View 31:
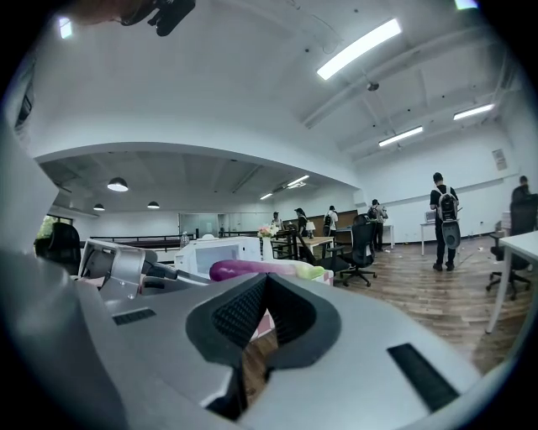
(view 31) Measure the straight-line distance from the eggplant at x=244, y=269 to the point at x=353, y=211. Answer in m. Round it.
About 5.2 meters.
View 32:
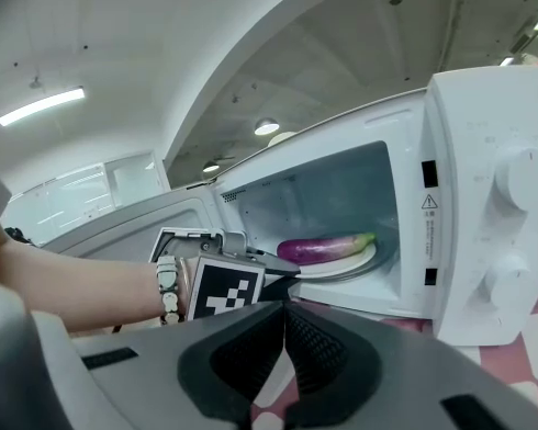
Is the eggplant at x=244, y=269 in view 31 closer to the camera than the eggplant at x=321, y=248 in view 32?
Yep.
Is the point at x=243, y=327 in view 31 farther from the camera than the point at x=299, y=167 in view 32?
Nope.
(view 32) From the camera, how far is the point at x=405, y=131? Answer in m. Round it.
About 0.1 meters.
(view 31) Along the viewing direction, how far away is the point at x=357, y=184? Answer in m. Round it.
About 3.8 meters.
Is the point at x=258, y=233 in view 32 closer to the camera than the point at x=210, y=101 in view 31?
Yep.
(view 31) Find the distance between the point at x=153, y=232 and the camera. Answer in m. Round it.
About 4.3 meters.
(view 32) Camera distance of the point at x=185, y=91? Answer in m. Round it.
About 1.7 meters.
